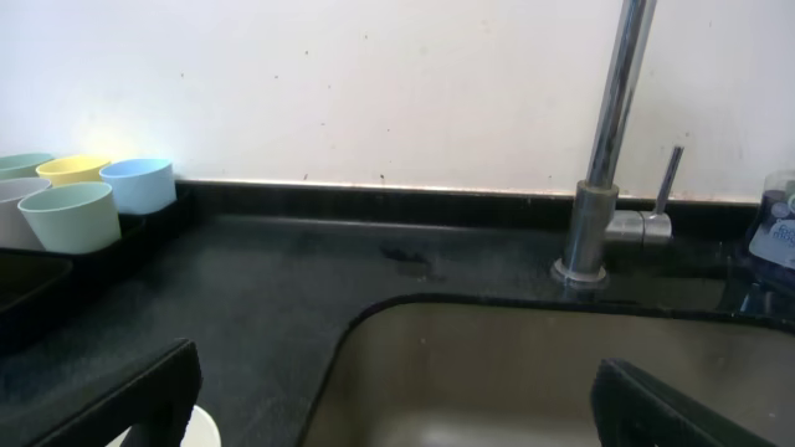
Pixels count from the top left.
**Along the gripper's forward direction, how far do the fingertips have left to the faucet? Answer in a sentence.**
The faucet is 10.5 inches ahead.

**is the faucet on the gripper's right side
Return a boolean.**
true

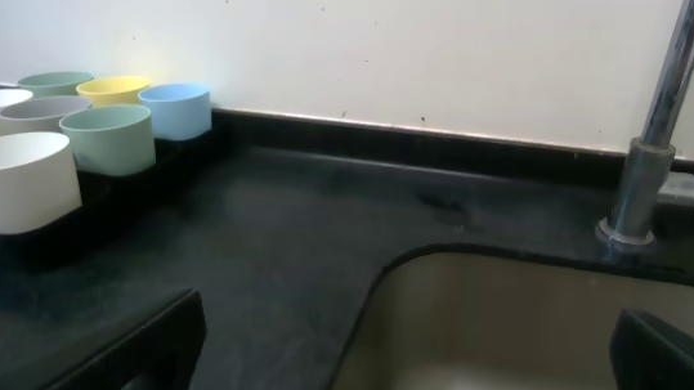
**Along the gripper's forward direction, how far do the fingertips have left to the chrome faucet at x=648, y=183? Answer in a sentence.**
The chrome faucet at x=648, y=183 is 10.1 inches ahead.

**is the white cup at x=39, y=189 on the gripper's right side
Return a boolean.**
false

